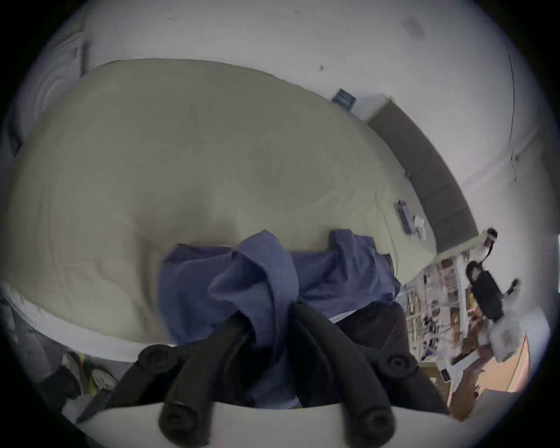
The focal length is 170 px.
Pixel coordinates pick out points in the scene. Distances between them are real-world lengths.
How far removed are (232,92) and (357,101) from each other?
1063mm

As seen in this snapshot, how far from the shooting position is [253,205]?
0.281 m

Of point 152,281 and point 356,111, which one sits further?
point 356,111

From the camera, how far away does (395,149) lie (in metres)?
0.852

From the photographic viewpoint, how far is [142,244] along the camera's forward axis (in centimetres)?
17.5

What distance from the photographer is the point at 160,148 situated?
23.7cm

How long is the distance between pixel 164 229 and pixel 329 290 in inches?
10.44

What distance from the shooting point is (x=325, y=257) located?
274 millimetres

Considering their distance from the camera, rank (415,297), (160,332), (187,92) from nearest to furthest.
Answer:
(160,332) → (187,92) → (415,297)

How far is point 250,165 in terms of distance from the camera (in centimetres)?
31.5

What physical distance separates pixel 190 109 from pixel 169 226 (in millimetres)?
316

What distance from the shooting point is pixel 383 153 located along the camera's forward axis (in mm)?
795

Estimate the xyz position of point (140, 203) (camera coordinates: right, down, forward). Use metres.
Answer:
(-0.212, -0.032, 0.191)

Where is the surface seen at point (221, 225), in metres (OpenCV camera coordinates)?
(-0.089, 0.001, 0.241)

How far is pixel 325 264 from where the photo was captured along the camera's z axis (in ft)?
0.872

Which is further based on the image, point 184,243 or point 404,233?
point 404,233

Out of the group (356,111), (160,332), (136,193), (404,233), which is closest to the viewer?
(160,332)

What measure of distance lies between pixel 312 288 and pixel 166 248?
0.725 feet

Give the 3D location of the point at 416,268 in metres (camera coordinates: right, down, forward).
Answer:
(0.547, 0.176, 0.501)

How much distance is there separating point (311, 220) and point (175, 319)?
0.919 feet

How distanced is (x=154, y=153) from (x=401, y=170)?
1.132m

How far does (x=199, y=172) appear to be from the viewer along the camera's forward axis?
25.8cm

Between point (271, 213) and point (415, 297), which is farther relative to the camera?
point (415, 297)
